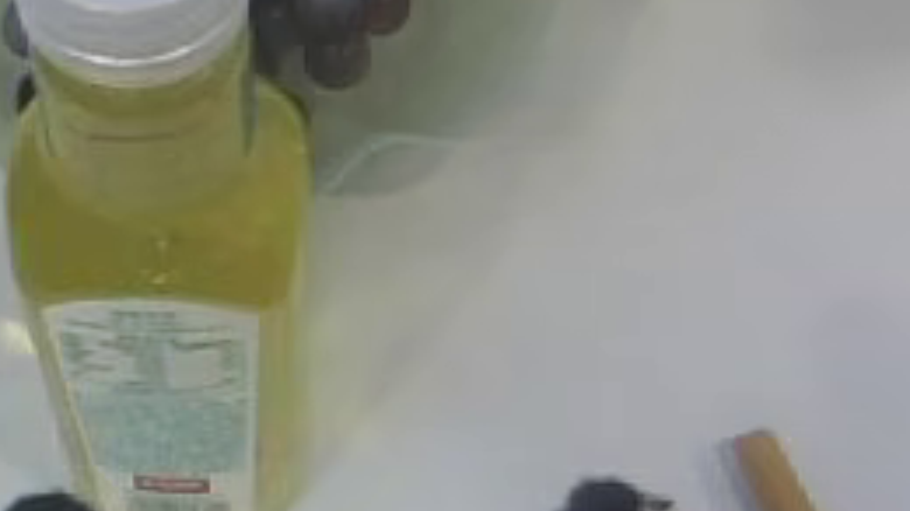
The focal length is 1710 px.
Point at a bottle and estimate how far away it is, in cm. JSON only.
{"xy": [155, 236], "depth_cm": 32.7}
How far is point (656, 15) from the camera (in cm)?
53.5
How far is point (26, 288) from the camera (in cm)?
33.9
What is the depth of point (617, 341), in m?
0.47
